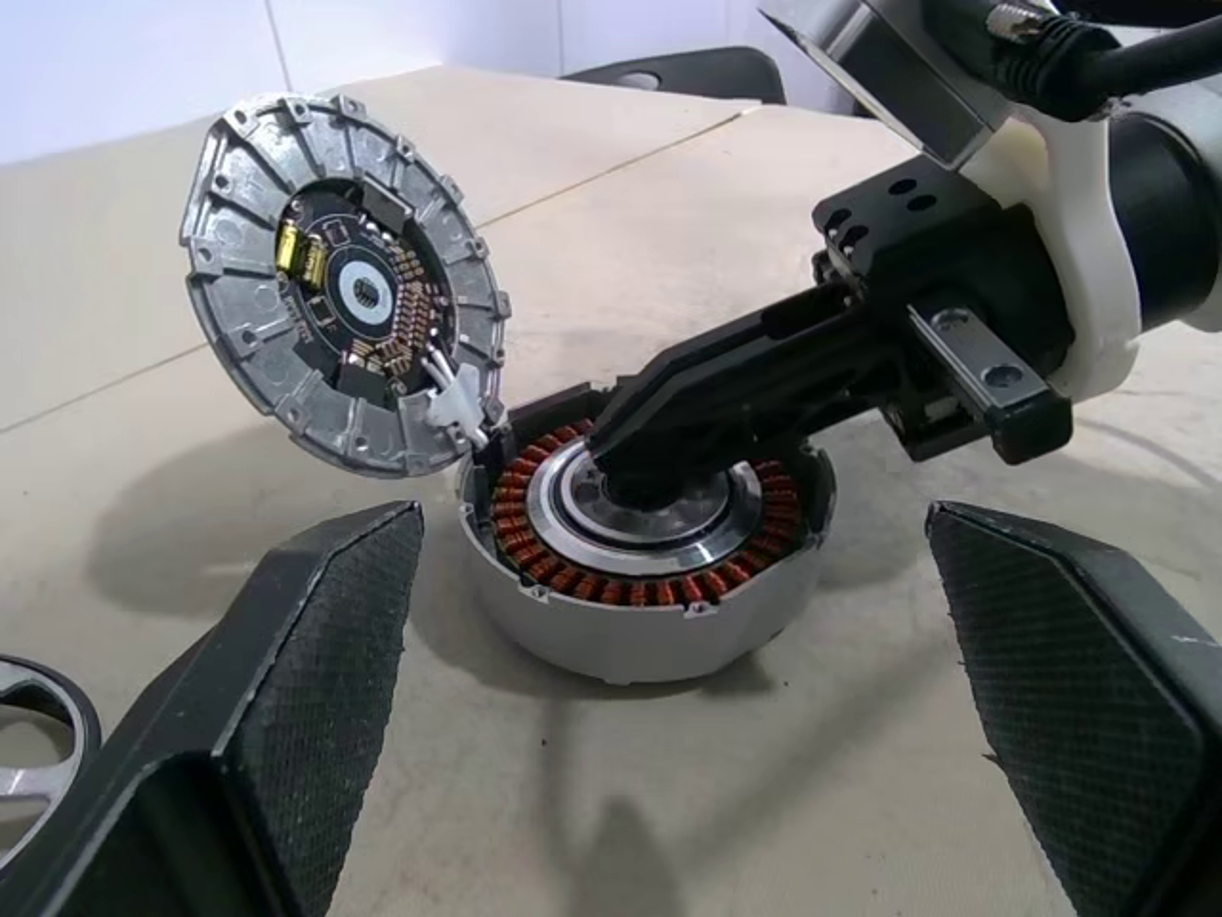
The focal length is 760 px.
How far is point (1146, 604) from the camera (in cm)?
6.7
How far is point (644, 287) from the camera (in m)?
0.34
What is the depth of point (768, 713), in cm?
16.8
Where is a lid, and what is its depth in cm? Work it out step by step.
Position in the image: (350, 304)
Endpoints: (251, 100), (435, 469)
Size in pixels = sqrt((435 - 251)^2 + (469 - 100)^2) = 412 px
Physical size ≈ 8.8 cm
Distance from the camera = focal length * physical size / size in pixels = 760 * 8.8 / 412 = 16.2 cm
